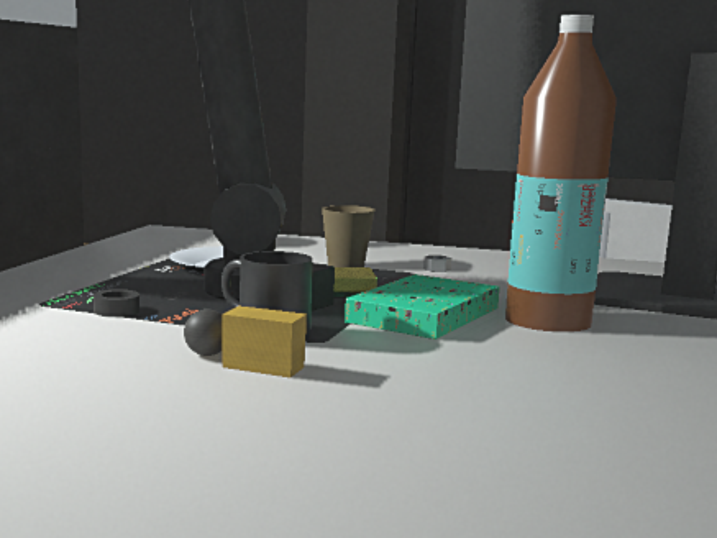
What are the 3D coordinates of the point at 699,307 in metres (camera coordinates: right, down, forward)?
(0.369, 0.043, 1.050)

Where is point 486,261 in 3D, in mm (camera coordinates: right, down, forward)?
(178, -10, 1325)

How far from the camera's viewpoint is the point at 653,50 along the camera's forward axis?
109.4 cm

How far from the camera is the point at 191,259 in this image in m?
1.22

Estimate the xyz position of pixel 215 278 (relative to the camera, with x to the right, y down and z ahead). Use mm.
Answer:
(-164, 10, 1031)

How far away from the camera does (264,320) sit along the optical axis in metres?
0.77

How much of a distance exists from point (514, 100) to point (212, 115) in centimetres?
38.2

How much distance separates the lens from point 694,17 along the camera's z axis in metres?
1.07

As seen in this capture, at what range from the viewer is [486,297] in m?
1.01

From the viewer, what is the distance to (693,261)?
1091mm

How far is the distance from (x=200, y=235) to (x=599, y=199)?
714 mm

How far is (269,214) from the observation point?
1.01 metres

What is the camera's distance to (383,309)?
3.057 feet

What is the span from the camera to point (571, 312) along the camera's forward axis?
958 mm
